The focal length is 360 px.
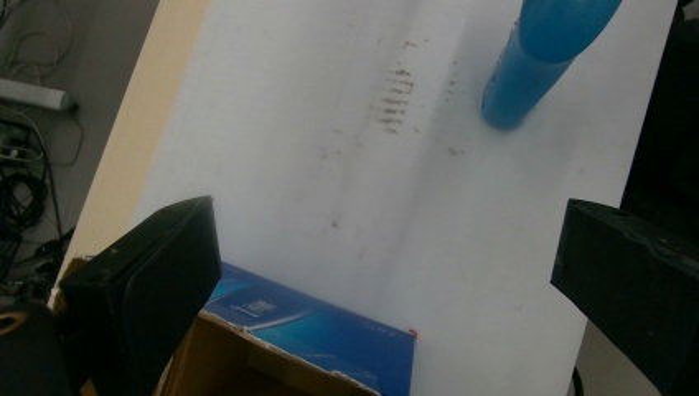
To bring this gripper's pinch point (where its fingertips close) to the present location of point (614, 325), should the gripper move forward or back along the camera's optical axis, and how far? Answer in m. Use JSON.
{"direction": "back", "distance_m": 0.041}

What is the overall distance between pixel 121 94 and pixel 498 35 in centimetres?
132.7

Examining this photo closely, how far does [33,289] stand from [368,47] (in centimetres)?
143.2

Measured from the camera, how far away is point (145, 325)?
66mm

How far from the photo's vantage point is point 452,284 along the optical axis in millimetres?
353

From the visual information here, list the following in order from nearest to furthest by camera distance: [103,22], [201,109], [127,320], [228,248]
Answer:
[127,320]
[228,248]
[201,109]
[103,22]

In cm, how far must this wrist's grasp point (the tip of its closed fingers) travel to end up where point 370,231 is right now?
26.3

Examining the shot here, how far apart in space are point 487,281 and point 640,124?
0.691 feet

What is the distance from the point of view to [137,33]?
50.74 inches

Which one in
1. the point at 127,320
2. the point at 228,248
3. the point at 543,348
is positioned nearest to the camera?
the point at 127,320

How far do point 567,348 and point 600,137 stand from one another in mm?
204

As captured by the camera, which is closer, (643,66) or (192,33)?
(643,66)

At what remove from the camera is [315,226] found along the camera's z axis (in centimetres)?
38.7

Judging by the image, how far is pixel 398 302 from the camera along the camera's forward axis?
0.361 m

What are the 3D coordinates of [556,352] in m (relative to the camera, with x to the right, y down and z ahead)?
(0.192, 0.143, 0.330)

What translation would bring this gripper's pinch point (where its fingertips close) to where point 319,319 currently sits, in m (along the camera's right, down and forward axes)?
(-0.036, 0.096, 0.193)

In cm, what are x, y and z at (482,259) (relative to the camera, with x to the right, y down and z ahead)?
(13.0, 6.0, 35.1)

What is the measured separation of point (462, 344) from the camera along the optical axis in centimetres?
34.5

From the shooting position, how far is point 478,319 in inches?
13.58

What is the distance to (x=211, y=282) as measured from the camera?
0.090 meters

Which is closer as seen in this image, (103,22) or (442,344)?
(442,344)

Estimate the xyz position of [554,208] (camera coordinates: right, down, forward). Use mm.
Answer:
(199, 10, 345)

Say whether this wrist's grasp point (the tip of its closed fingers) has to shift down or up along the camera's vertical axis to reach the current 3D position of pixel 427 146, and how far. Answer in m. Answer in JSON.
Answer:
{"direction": "up", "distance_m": 0.062}

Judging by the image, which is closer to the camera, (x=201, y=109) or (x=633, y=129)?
(x=633, y=129)

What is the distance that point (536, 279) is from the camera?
340mm

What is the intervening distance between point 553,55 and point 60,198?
1547 mm

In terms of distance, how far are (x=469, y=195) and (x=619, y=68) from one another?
193 mm
